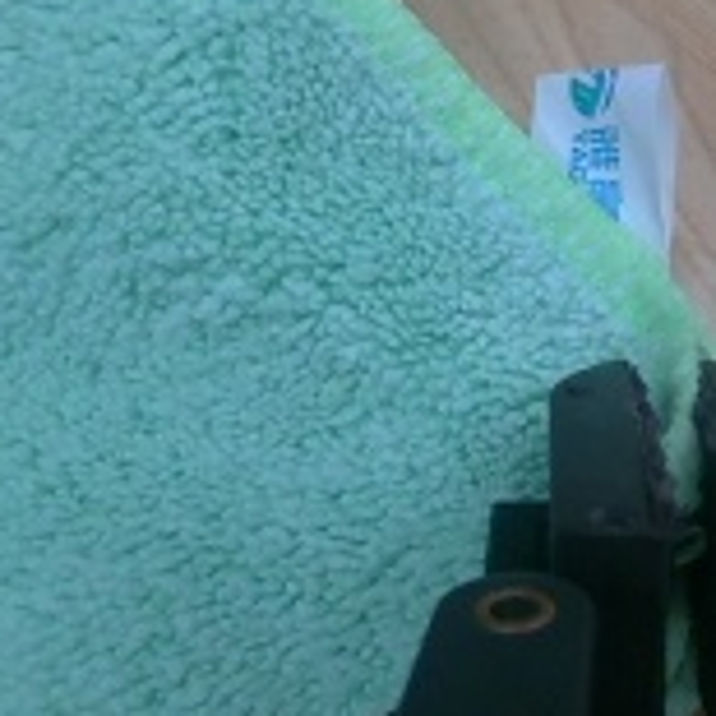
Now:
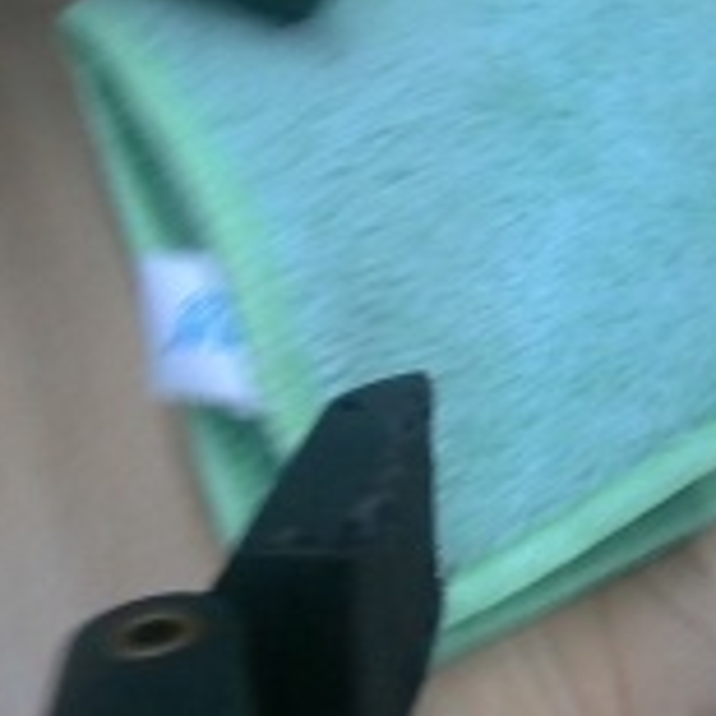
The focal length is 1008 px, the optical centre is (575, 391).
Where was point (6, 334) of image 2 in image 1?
out of view
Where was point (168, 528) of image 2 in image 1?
out of view
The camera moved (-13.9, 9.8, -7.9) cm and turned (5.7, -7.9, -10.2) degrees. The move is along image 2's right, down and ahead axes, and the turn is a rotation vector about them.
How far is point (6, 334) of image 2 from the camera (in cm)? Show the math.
In image 1: out of view, so can't triangulate
Depth by eye: about 20.2 cm
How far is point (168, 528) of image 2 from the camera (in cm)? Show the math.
In image 1: out of view, so can't triangulate
Depth by eye: about 17.4 cm
